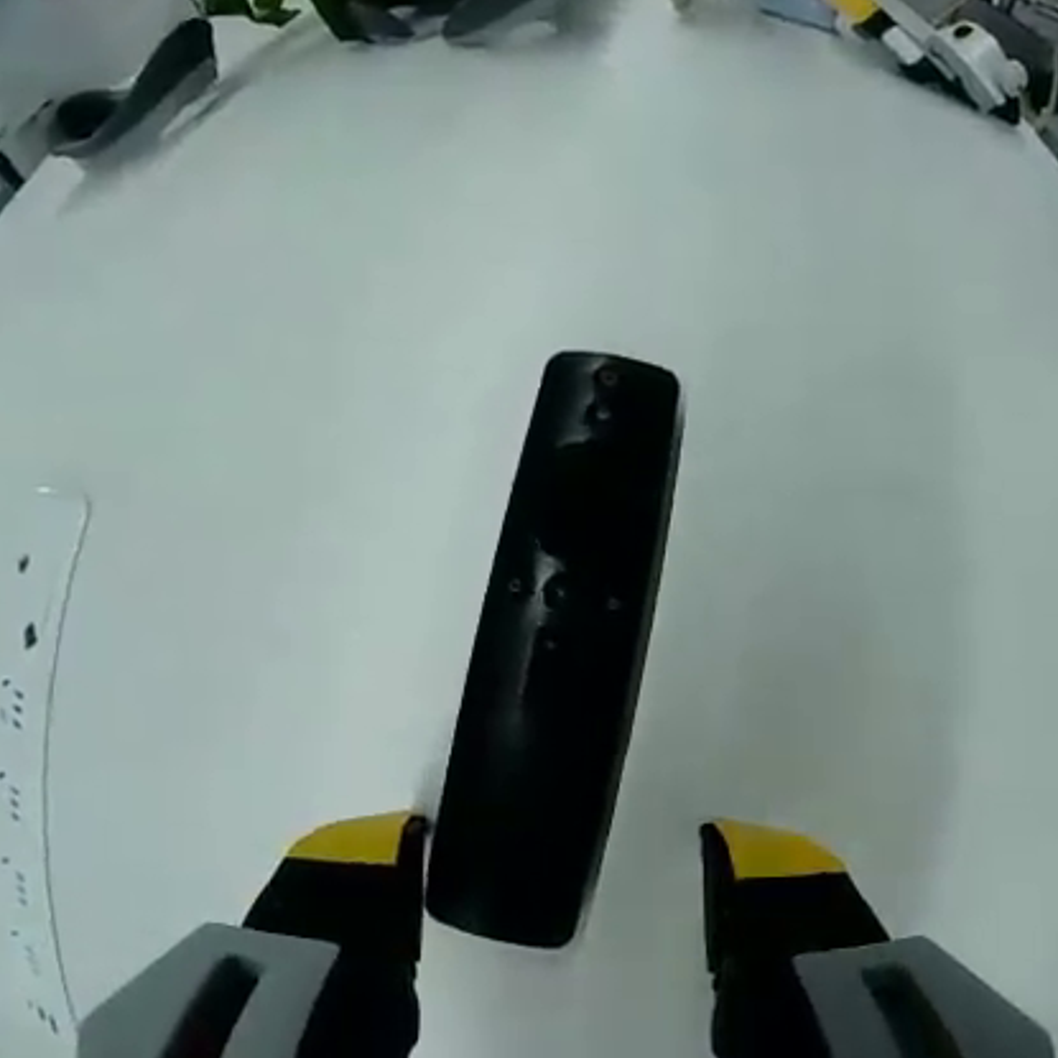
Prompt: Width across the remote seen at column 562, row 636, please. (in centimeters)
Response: 3.9 centimeters

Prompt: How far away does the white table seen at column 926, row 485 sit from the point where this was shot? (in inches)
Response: 5.6 inches

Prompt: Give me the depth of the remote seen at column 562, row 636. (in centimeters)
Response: 12.1 centimeters

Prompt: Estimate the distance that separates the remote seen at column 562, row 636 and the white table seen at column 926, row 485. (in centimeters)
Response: 12.4 centimeters

